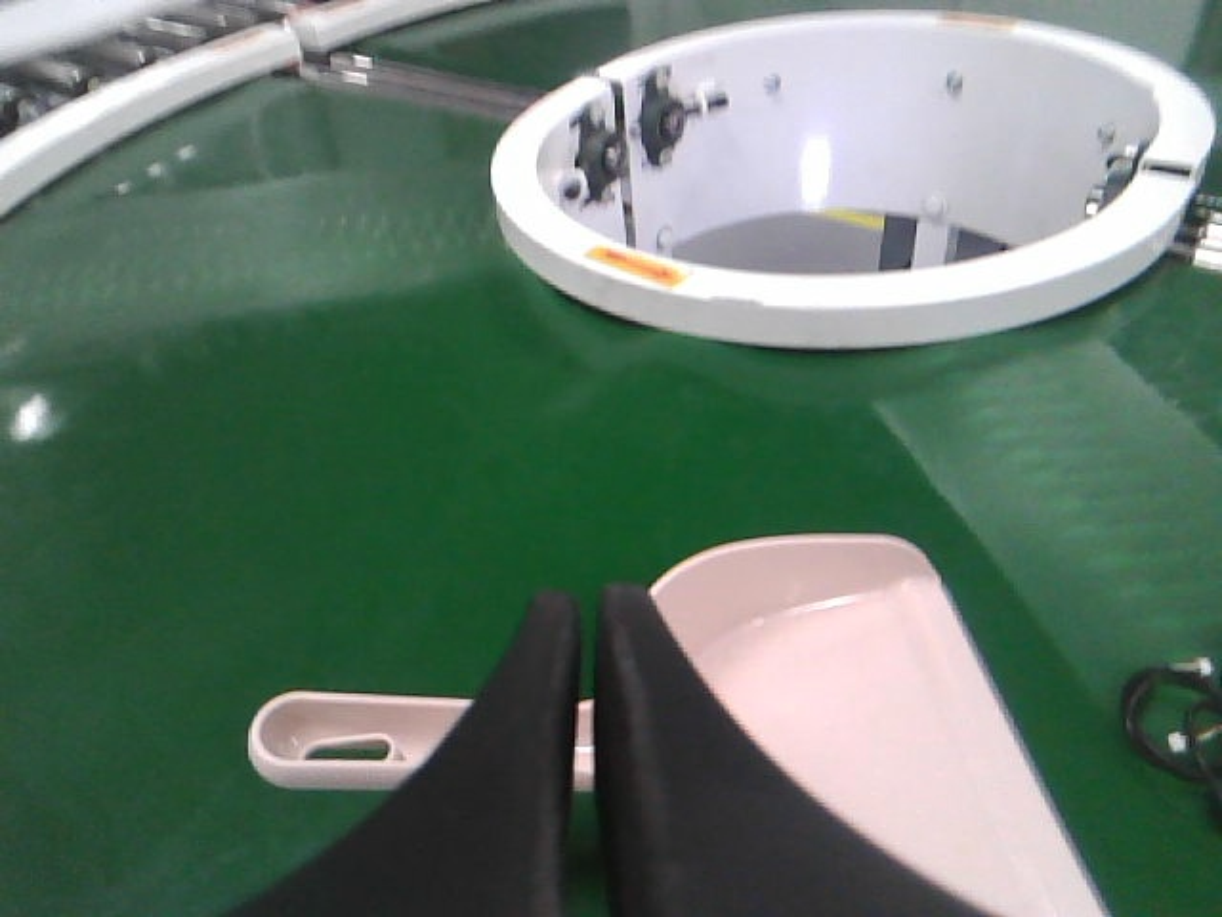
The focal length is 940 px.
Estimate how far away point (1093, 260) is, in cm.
60.6
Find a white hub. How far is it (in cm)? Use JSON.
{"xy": [802, 308], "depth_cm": 59.5}
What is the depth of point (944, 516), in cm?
49.2
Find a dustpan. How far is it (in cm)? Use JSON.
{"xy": [841, 690], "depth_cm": 41.1}
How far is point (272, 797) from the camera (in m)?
0.404
